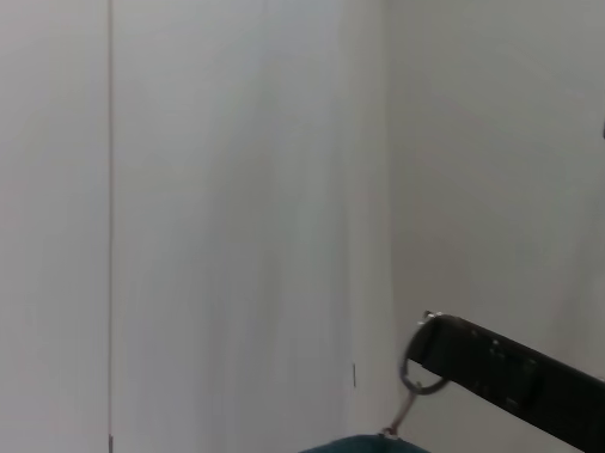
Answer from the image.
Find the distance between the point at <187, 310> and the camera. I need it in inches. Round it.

Looking through the camera, the point at <187, 310> is about 29 in away.

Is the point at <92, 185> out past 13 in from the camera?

yep

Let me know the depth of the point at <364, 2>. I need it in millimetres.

The distance between the lens and the point at <364, 2> is 1459 mm.

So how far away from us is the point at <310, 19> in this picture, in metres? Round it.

The point at <310, 19> has a depth from the camera of 1.14 m.

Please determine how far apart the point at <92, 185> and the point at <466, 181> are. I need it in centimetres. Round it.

The distance from the point at <92, 185> to the point at <466, 181> is 108 cm.

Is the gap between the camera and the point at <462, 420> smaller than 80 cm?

nope

